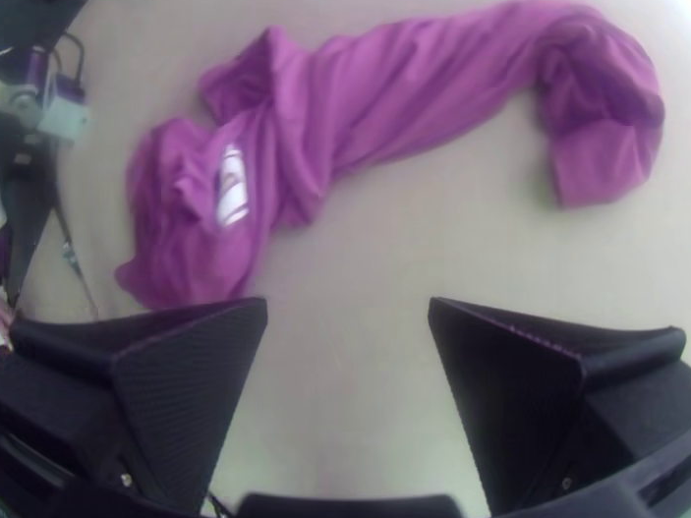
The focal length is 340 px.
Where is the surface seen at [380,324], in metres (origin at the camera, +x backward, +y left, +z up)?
(-0.233, -0.024, -0.046)

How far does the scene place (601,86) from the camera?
145 mm

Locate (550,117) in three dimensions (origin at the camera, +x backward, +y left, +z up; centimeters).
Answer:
(-18.5, -14.2, 9.3)

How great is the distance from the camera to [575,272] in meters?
0.196

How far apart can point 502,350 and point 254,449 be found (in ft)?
0.923

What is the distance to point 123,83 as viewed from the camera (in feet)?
0.965

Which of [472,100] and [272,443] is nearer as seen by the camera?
[472,100]

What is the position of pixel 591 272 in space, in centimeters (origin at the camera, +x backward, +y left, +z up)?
(-19.3, -17.2, -1.5)

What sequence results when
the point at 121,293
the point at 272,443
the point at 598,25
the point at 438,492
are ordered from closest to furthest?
the point at 598,25, the point at 438,492, the point at 272,443, the point at 121,293

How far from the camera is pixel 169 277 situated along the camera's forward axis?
20.0 centimetres

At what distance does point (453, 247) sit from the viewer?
0.218 metres

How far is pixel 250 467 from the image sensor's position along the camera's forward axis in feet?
0.891

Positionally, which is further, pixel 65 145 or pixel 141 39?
pixel 65 145

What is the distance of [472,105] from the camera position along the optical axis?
18.9cm

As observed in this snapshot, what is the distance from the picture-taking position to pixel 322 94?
0.183 meters

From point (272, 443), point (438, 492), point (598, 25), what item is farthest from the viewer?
point (272, 443)

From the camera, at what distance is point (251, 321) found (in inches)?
3.84

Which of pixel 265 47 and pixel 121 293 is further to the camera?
pixel 121 293

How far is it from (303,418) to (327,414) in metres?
0.022

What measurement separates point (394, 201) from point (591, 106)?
0.152 m

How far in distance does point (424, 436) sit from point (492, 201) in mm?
180

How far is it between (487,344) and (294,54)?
0.679ft

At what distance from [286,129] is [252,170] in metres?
0.032
